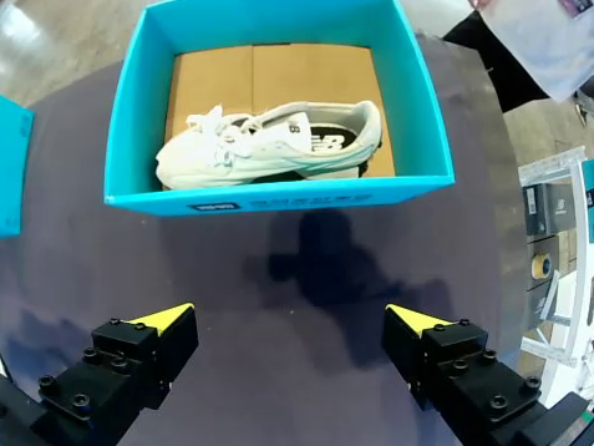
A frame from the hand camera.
the surface at (186, 379) to the pale grey sneaker located at (268, 146) dist ... 37.4 cm
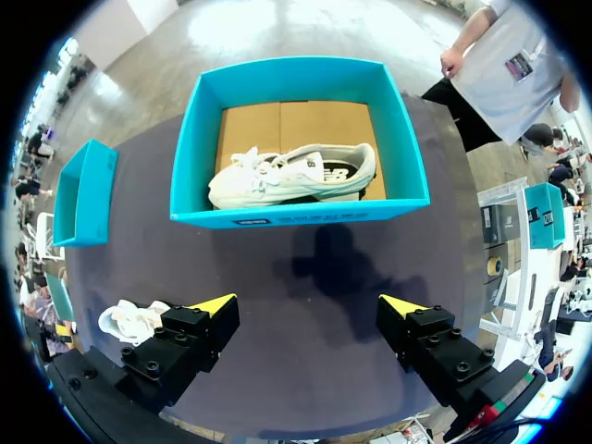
the box located at (296, 175) to the surface at (434, 160) dist ... 36.6 cm
